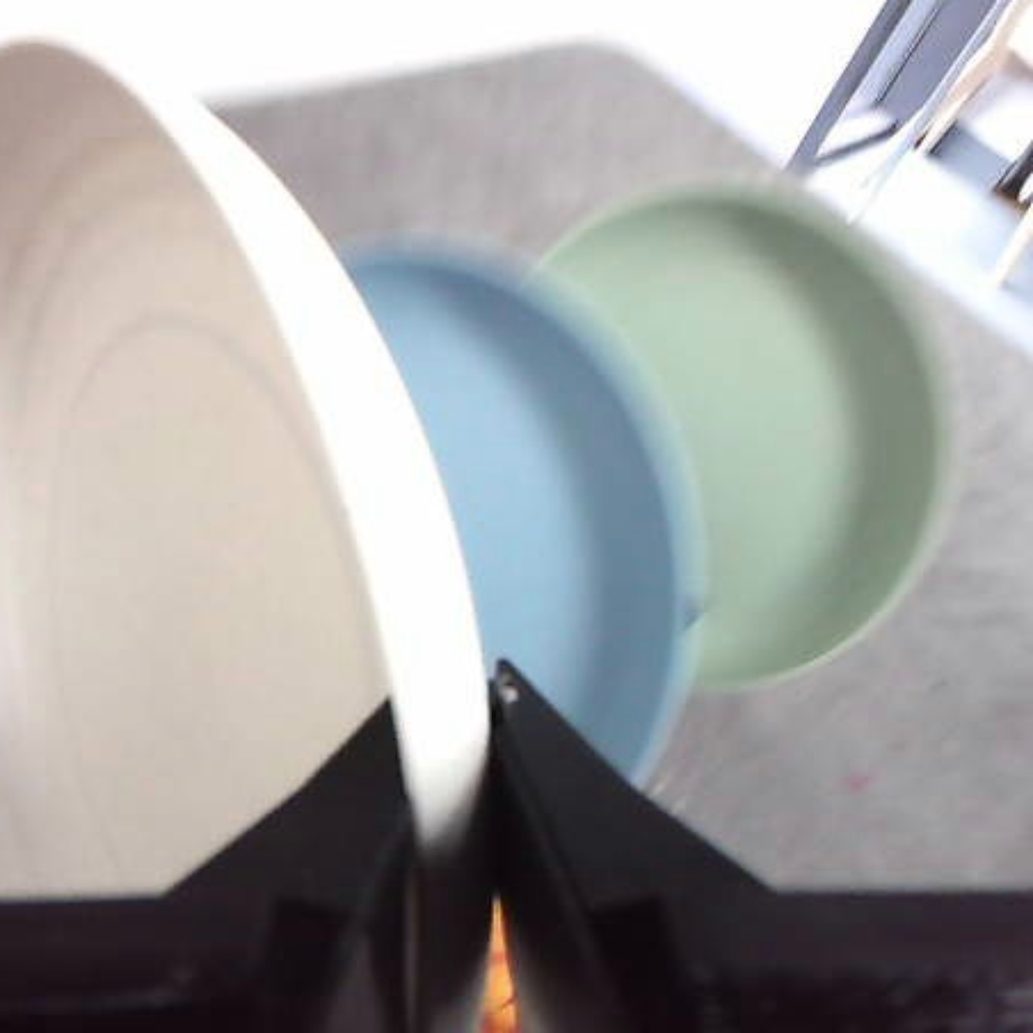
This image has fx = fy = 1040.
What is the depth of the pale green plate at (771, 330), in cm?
40.0
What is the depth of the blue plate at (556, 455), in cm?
29.5
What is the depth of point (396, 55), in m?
0.748
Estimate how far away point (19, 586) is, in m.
0.223
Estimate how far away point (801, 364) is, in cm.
41.3
